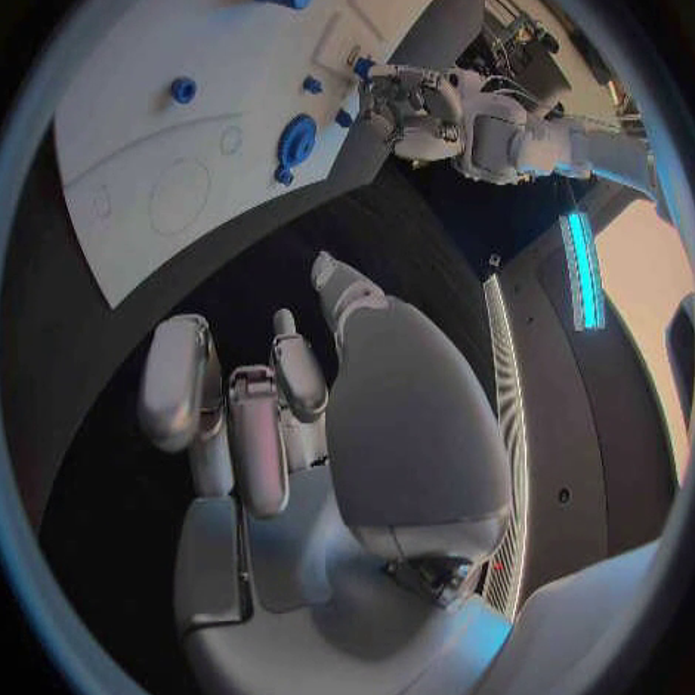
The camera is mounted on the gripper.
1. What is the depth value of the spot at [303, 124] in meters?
Roughly 0.172 m.
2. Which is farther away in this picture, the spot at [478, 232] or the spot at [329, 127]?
The spot at [478, 232].
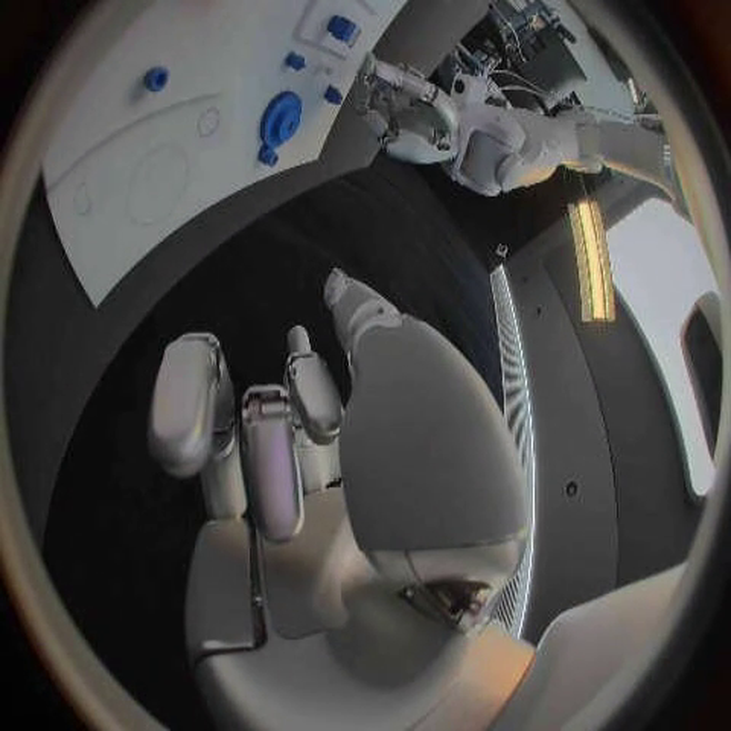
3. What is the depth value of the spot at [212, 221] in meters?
Roughly 0.200 m.
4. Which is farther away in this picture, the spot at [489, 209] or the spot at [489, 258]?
The spot at [489, 258].
